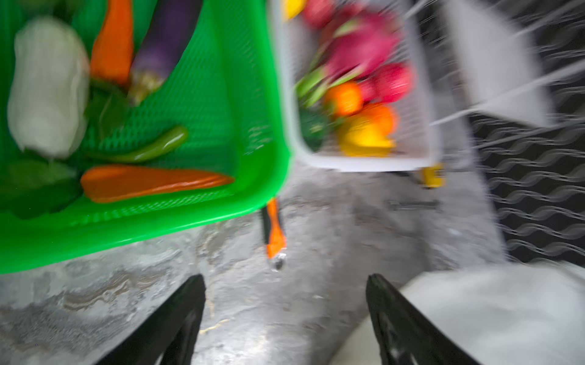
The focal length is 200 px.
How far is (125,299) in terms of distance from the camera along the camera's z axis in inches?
8.44

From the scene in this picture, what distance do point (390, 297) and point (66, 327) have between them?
288mm

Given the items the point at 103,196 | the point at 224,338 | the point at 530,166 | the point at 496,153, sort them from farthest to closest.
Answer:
the point at 496,153 → the point at 530,166 → the point at 224,338 → the point at 103,196

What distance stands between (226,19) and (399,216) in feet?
1.421

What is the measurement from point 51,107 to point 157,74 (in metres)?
0.095

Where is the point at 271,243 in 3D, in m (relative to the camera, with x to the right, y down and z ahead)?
(-0.021, 0.093, 0.279)

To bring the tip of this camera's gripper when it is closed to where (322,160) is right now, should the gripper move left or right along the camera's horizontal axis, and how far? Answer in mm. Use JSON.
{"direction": "right", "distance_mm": 39}

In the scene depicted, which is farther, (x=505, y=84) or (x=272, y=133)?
(x=505, y=84)

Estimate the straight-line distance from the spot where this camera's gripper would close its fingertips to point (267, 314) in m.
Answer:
0.218

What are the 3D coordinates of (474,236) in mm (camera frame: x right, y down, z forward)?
(465, 153, 506)

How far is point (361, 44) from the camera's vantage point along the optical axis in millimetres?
285

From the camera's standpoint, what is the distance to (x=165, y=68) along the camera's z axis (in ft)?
0.793

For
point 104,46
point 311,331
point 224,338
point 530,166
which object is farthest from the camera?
point 530,166

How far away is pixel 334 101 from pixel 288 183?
5.59 inches

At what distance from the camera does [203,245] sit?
254 mm

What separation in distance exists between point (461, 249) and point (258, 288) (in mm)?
486

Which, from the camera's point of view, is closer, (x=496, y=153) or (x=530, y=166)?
(x=530, y=166)

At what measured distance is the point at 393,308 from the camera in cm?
7.7

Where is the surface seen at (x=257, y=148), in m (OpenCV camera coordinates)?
(-0.037, -0.025, 0.249)

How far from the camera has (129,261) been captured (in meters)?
0.222

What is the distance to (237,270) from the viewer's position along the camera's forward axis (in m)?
0.265

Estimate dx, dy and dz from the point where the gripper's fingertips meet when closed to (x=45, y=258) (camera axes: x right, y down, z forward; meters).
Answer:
(-0.154, 0.002, 0.037)

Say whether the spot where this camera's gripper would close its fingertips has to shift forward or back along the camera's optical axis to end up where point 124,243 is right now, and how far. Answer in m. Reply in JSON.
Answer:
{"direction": "forward", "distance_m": 0.056}

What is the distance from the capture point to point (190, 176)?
235 mm

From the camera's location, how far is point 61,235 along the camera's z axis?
0.456ft

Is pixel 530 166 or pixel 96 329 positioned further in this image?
pixel 530 166

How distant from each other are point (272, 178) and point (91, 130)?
0.198m
